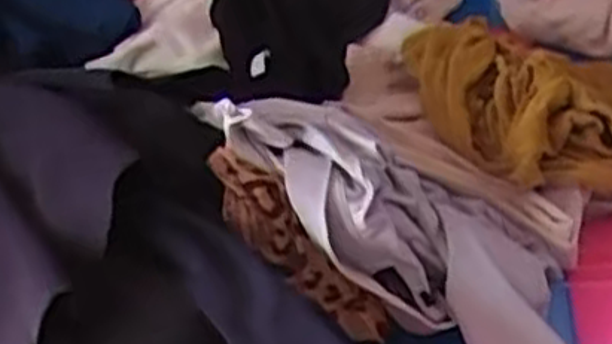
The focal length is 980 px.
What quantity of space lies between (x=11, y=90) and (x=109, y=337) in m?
0.237

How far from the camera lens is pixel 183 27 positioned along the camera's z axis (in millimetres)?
1041

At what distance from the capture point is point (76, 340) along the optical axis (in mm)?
652

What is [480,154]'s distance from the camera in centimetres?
79.2

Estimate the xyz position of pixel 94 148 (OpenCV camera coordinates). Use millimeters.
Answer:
(-136, -16, 649)

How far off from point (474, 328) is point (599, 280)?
137 mm

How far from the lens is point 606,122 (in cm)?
77.9

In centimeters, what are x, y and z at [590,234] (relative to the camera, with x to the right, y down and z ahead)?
(23.1, 5.1, 78.7)

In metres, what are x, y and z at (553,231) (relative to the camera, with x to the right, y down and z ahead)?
(0.192, 0.047, 0.752)

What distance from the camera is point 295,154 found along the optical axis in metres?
0.689

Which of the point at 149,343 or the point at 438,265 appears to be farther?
the point at 438,265

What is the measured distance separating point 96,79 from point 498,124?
0.328 meters

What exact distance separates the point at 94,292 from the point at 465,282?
25.3 centimetres

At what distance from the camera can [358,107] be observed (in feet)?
2.990

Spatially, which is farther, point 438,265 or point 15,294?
point 438,265

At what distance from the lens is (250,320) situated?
63.3cm

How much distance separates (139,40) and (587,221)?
0.485 m

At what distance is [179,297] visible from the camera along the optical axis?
0.651 m

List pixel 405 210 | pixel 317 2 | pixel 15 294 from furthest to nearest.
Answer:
pixel 317 2, pixel 405 210, pixel 15 294

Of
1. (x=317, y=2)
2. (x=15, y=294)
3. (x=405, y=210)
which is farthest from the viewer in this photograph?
(x=317, y=2)

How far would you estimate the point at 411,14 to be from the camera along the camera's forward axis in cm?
101.7

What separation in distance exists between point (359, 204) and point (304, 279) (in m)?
0.073
